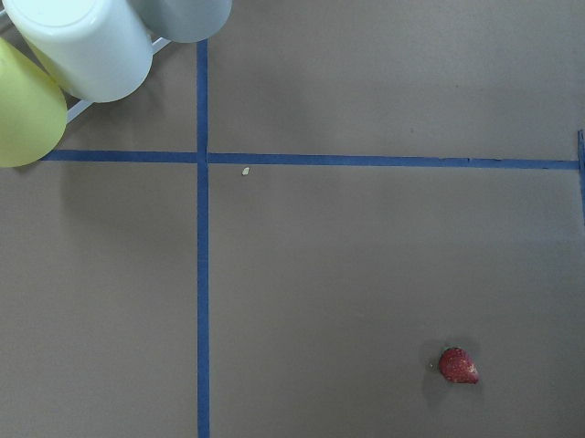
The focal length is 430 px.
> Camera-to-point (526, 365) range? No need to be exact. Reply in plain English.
That's 42 cm.
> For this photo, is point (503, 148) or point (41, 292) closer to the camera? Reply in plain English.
It's point (41, 292).
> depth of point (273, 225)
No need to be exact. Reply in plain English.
39 cm.
